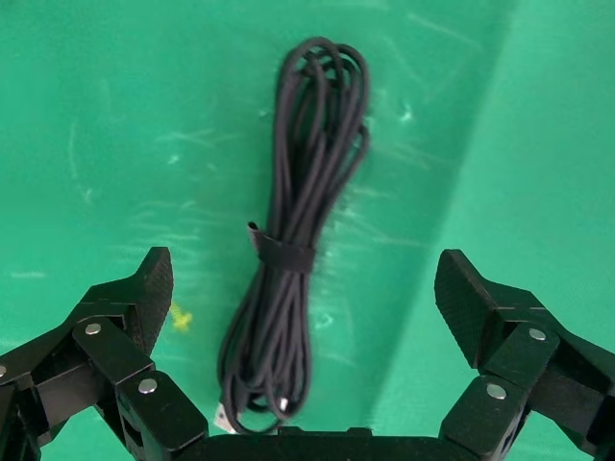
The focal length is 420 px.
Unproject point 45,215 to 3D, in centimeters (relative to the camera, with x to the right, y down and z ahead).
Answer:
(-13.7, -0.8, 21.0)

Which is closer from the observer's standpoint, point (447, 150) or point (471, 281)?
point (471, 281)

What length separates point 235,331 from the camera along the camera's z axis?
21.5cm

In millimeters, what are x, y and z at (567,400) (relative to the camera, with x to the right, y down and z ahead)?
(63, 41, 104)

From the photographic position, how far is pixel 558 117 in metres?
0.199

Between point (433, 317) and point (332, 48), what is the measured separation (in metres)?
0.139

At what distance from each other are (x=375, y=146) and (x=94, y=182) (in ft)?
0.463

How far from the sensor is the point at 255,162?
8.01 inches

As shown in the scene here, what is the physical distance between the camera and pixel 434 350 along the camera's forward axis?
0.725 ft

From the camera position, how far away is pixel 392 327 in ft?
0.718

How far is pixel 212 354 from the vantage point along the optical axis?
223mm

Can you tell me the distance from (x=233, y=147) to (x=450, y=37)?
4.37 inches

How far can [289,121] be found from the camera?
193 millimetres

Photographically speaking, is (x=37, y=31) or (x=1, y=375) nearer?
(x=1, y=375)

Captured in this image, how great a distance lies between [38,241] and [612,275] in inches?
11.51

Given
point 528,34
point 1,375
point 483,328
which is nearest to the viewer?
point 1,375

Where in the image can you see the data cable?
(306,231)

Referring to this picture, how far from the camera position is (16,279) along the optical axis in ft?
0.710
